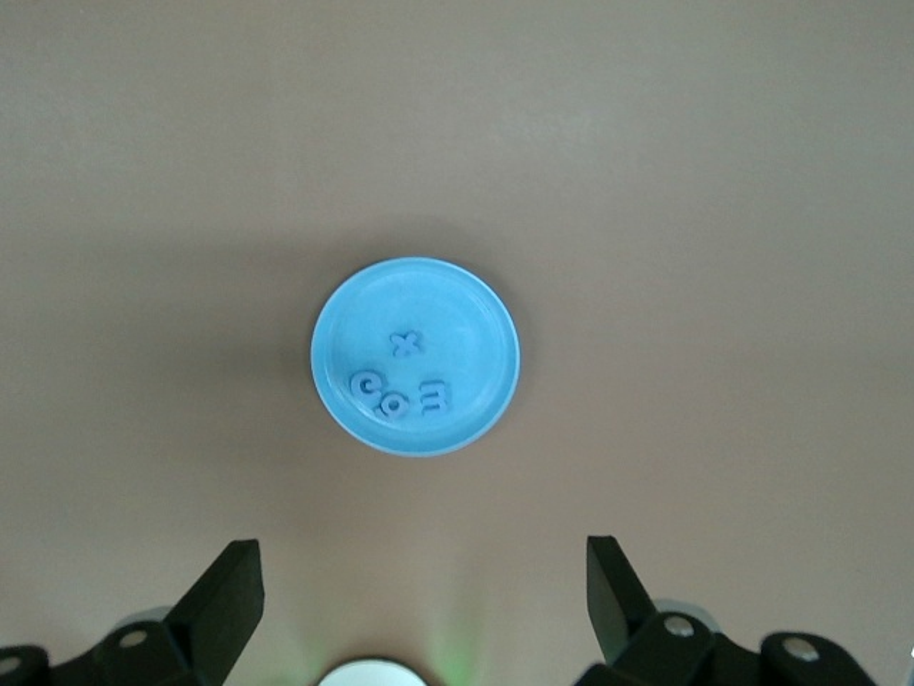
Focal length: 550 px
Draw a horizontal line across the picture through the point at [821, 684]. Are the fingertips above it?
yes
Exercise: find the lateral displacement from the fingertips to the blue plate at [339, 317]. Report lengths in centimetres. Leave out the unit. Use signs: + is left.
+10.0
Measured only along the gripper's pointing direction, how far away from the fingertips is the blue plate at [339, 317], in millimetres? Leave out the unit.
367
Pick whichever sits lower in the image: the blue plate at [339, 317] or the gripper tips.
the gripper tips
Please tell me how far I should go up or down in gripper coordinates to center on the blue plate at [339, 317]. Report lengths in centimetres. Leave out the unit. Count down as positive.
-4.4
